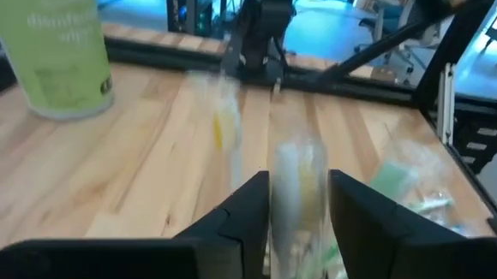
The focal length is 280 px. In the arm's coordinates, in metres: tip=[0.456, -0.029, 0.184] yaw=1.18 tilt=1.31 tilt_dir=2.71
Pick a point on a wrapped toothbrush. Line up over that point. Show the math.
Wrapped toothbrush: pixel (299, 169)
Spot straight below the gripper: (301, 181)
Offset right in the image ≈ -0.003 m
Offset up in the image ≈ -0.005 m (measured parallel to the ground, though from here the point appears above the landing spot)
Image right, in the arm's axes = (cos(yaw), sin(yaw)) = (cos(1.18), sin(1.18)) = (0.381, 0.925)
Image up, in the arm's axes = (-sin(yaw), cos(yaw)) = (-0.925, 0.381)
Move = offset right × image right + offset up × image up = -0.003 × (0.381, 0.925) + (-0.005) × (-0.925, 0.381) = (0.003, -0.005) m
Target = tip + move = (0.456, -0.029) + (0.003, -0.005) = (0.459, -0.034) m
Length of the move = √(0.003² + (-0.005)²) = 0.006 m
Lined up before the move (within 0.02 m)? 0.006 < 0.02, so yes
